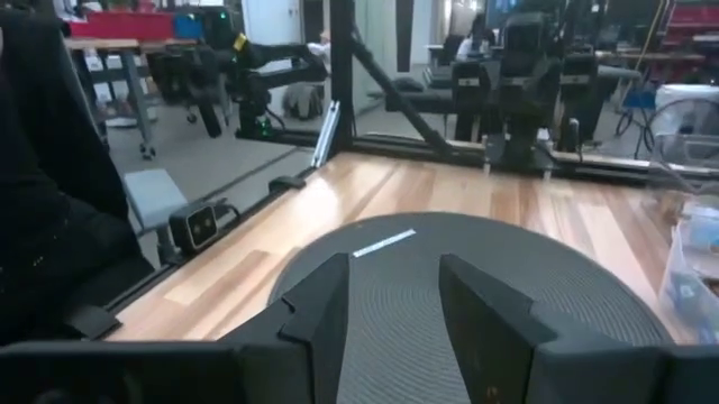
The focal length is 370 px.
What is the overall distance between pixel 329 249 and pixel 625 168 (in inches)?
23.55

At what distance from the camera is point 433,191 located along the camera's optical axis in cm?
61.9

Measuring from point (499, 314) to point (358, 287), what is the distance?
0.318 m

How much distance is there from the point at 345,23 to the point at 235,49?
0.247 metres

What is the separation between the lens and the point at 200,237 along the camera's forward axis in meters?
0.438

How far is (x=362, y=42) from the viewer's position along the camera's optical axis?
722 mm

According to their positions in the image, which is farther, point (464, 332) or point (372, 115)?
point (372, 115)

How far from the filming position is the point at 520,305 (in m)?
0.072

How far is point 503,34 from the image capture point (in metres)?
0.518

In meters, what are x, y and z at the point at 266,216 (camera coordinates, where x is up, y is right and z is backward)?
(-0.018, -0.134, -0.525)

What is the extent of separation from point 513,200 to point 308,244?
0.345 m

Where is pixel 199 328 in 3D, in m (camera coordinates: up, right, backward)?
(-0.110, -0.143, -0.322)

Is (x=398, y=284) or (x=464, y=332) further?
(x=398, y=284)

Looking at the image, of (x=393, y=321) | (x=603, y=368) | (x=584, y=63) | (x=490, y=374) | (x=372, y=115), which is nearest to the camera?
(x=603, y=368)

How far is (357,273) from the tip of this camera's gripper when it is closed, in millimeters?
299

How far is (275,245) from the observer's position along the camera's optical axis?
45.3cm

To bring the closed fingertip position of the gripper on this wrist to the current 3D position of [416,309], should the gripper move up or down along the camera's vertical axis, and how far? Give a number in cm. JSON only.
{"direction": "down", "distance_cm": 8.3}

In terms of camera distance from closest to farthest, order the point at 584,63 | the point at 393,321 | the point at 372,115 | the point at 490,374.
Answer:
the point at 490,374 < the point at 393,321 < the point at 584,63 < the point at 372,115

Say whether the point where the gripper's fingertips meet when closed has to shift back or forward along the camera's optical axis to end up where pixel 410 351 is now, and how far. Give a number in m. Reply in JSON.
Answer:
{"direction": "forward", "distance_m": 0.194}

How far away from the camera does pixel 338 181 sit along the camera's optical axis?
65.5cm

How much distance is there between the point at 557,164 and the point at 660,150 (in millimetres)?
158

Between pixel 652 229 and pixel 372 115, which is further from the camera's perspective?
pixel 372 115

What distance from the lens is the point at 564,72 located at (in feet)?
1.620

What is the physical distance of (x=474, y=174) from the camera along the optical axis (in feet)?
2.286

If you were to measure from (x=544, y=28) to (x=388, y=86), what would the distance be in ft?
1.010

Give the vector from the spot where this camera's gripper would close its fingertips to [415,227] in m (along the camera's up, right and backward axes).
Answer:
(-0.013, 0.063, -0.388)

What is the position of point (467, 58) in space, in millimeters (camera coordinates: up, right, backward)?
(220, 162, -552)
